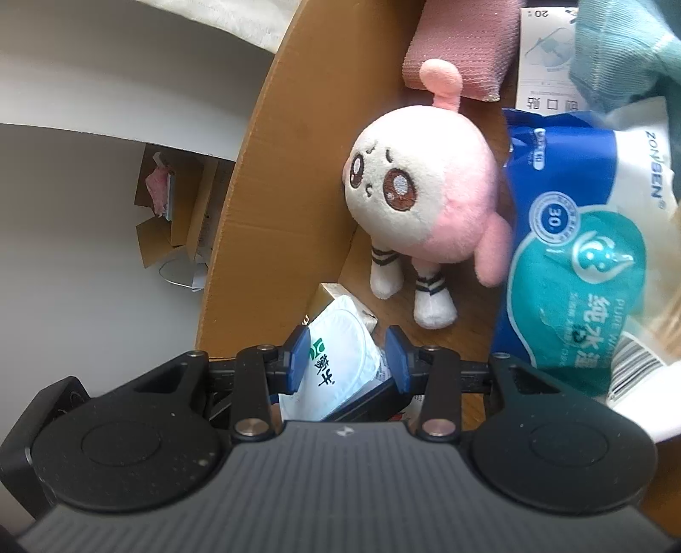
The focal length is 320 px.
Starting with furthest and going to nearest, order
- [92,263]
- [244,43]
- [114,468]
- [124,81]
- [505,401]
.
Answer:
[92,263] → [244,43] → [124,81] → [505,401] → [114,468]

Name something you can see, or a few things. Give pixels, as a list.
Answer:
- box wall (273, 213)

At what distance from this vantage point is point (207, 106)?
497 mm

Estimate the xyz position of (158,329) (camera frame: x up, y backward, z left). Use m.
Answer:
(-0.281, -1.183, 0.820)

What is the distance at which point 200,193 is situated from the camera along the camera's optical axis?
34.40 inches

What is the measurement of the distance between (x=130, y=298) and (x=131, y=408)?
1.293 metres

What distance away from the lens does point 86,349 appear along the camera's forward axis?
3.169ft

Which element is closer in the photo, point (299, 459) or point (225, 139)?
point (299, 459)

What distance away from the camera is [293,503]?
0.039m

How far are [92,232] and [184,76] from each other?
0.783m

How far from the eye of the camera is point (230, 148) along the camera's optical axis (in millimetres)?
566

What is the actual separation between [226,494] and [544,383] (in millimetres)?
79

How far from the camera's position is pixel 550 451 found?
45 mm

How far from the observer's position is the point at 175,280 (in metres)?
1.122

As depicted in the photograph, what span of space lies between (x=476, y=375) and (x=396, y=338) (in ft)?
0.117

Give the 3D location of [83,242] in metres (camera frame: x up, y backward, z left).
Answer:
(0.080, -0.847, 0.952)

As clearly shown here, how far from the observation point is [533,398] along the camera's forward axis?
0.062 m

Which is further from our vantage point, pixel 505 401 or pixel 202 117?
pixel 202 117
